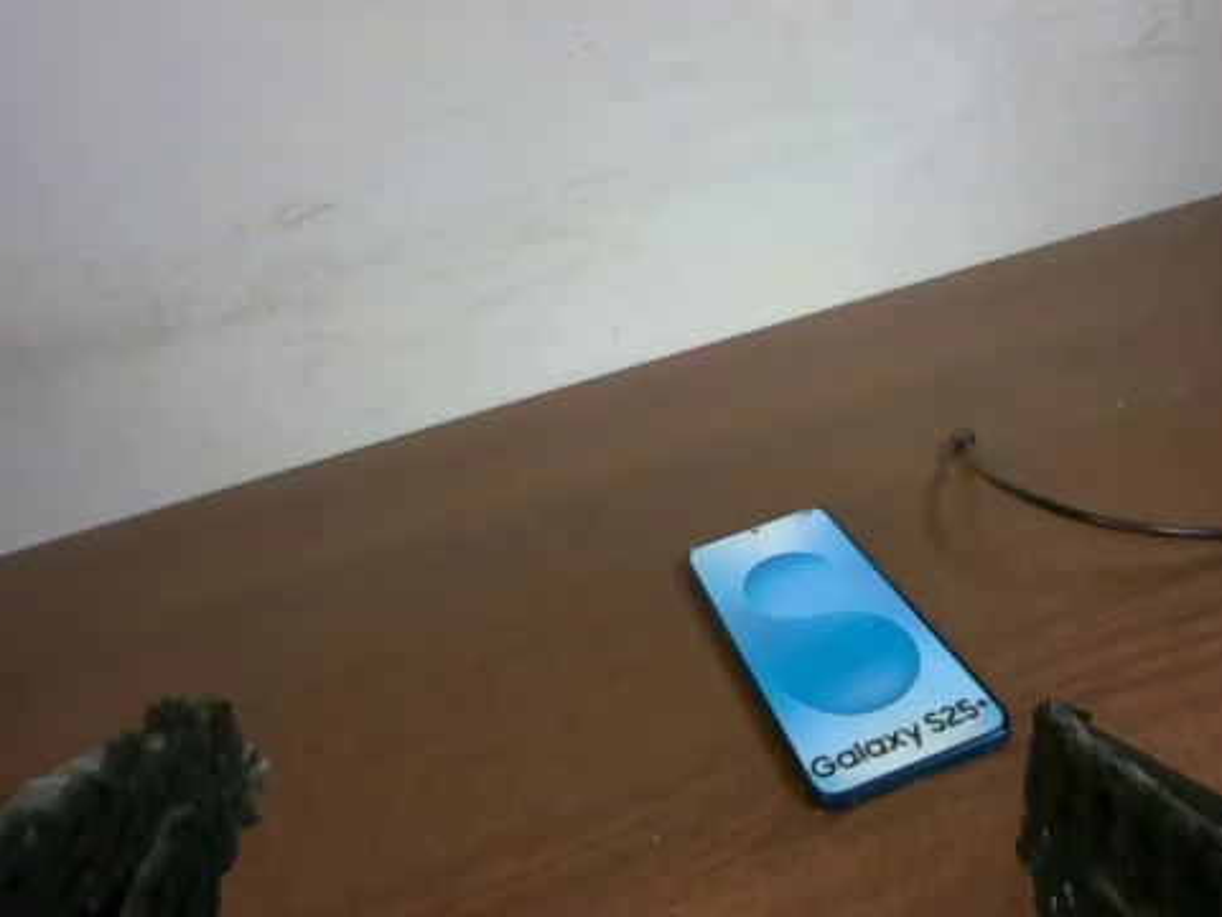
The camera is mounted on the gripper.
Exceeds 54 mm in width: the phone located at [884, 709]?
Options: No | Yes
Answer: Yes
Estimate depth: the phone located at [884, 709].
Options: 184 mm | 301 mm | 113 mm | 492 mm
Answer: 301 mm
